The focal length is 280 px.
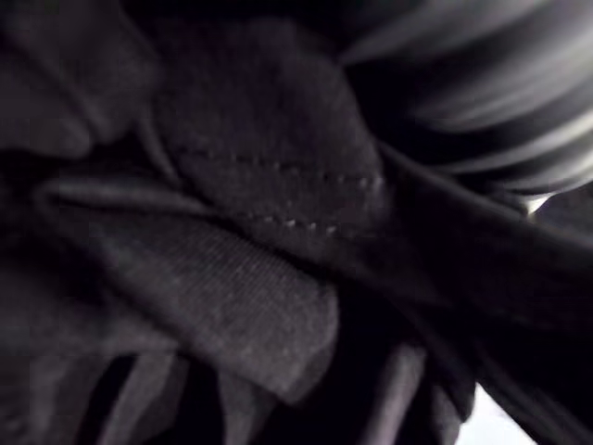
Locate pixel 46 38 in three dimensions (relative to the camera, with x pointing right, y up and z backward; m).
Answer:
(-0.062, 0.046, -0.066)

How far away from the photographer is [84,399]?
7.0 cm

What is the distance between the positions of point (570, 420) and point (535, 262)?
33 millimetres

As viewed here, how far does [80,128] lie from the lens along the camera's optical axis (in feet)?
0.236

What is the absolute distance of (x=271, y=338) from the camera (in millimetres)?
65

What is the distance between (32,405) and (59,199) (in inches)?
1.88

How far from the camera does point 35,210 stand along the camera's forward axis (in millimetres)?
67

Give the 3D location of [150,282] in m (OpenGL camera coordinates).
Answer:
(-0.036, -0.012, -0.066)

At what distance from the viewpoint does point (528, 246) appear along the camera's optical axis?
0.205ft

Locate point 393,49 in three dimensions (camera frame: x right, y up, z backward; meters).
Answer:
(0.022, 0.044, -0.068)

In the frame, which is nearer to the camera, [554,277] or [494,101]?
[554,277]

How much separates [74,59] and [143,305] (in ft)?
0.207

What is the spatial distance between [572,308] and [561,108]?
5.2 cm

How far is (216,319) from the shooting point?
66mm

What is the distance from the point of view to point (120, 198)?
7.1 centimetres

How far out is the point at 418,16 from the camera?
59mm

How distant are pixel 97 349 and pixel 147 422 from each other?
2.8cm

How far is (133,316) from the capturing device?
0.068m

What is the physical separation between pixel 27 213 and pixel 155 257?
0.032 meters
